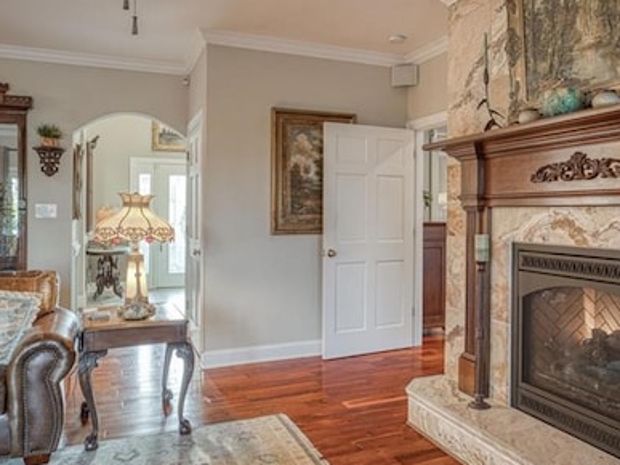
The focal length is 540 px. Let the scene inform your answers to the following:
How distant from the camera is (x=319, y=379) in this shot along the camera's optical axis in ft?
13.4

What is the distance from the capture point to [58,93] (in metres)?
5.25

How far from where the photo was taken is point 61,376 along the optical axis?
9.18 feet

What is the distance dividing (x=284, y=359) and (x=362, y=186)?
162cm

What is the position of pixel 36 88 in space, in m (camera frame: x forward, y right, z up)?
(5.20, -2.50, 1.33)

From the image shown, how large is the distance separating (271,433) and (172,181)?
6424 millimetres

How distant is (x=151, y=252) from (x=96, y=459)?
20.8 ft

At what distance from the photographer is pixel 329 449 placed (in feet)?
9.47

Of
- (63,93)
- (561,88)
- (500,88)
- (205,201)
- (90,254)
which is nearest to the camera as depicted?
(561,88)

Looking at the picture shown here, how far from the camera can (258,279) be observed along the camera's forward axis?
4.59 meters

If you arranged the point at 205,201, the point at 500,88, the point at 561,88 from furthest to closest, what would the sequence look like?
the point at 205,201
the point at 500,88
the point at 561,88

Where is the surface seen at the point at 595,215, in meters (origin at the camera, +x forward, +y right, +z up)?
(2.31, 1.29, 0.08)

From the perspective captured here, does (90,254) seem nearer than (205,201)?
No

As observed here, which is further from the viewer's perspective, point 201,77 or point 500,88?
point 201,77

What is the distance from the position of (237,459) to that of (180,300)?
5.42 metres

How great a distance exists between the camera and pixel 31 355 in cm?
275

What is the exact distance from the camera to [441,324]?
549 cm

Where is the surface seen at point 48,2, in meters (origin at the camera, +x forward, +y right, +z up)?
(3.90, -1.80, 1.61)

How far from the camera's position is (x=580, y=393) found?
96.8 inches

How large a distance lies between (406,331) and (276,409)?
179 cm

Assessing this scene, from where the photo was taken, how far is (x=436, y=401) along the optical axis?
9.63ft

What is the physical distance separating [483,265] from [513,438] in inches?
34.5

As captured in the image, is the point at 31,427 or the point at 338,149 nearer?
the point at 31,427
